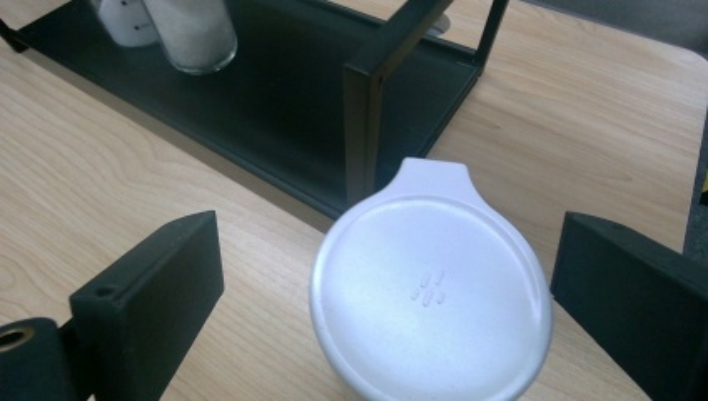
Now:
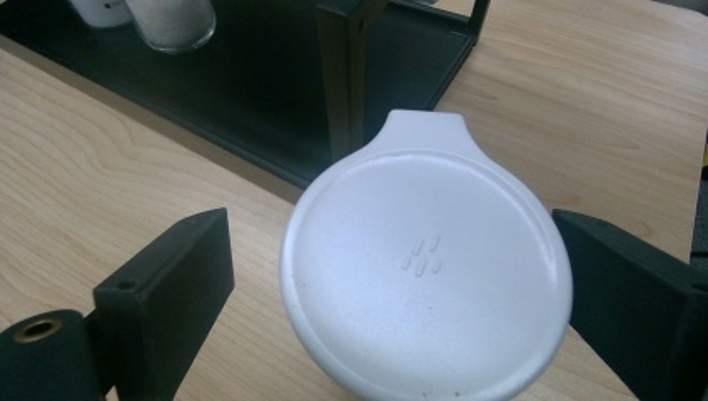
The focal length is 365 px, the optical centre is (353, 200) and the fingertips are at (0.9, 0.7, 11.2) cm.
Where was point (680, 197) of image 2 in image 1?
[669, 229]
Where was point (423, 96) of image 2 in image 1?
[429, 124]
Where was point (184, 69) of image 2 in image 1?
[206, 91]
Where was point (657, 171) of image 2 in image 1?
[648, 202]
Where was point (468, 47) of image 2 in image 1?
[473, 78]
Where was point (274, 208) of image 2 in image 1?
[286, 224]
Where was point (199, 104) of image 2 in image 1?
[219, 124]
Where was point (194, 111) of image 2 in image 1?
[214, 130]
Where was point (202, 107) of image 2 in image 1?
[222, 127]
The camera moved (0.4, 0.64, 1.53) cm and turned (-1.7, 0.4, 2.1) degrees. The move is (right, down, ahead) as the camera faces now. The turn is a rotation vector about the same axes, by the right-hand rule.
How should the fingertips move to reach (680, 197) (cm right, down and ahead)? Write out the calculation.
Match in image 1: (669, 229)
Lens distortion: small
Without the rotation = (669, 229) rotated by (1.7, -0.4, -2.1) degrees = (665, 207)
Parallax in x = 665 − 680 = -15 px
Pixels from centre = 665 − 353 = 312 px
Depth = (focal length × move right − pixels from centre × move ahead) / parallax = (365 × 0.4 − 312 × 1.53) / (-15) = (146 − 477.36) / (-15) = -331.36 / (-15) = 22.1 cm
Right of the camera ≈ 20.0 cm
Down from the camera ≈ -0.2 cm
From the fingertips = (right, down, depth) − fingertips = (20.0, -0.2, 22.1) − (0.9, 0.7, 11.2) = (19.1, -0.9, 10.9) cm
Is that point where the fingertips would close? no
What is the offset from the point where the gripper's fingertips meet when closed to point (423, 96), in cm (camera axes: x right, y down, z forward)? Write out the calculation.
Match in image 1: (429, 124)
Lens distortion: small, but the shift is too small to rely on once the turn is undone
Depth ≈ 26.3 cm
Right of the camera = (x − centre x) × depth / focal length = (423 − 353) × 26.3 / 365 = 5.0 cm
Down from the camera = (y − centre y) × depth / focal length = (96 − 200) × 26.3 / 365 = -7.5 cm
From the fingertips = (right, down, depth) − fingertips = (5.0, -7.5, 26.3) − (0.9, 0.7, 11.2) = (4.1, -8.2, 15.1) cm
Is that point where the fingertips would close? no
